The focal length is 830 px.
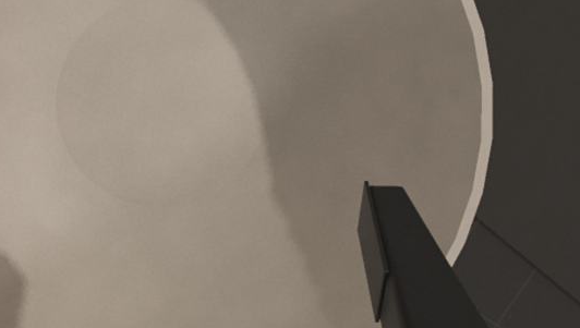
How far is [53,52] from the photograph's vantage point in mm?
253

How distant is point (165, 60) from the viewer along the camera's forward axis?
10.32 inches

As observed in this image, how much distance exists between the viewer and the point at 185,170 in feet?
0.89

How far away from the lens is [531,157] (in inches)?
11.82

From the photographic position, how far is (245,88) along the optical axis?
26.9 centimetres

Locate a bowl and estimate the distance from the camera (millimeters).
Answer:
(159, 120), 266 millimeters

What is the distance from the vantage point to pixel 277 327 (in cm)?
25.5

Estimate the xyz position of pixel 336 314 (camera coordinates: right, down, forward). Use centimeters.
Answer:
(1.4, 4.5, 25.0)

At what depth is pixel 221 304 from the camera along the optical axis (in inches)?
10.36

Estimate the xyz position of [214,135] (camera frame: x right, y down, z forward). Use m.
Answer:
(-0.025, -0.009, 0.270)

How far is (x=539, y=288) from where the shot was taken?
1.027 ft
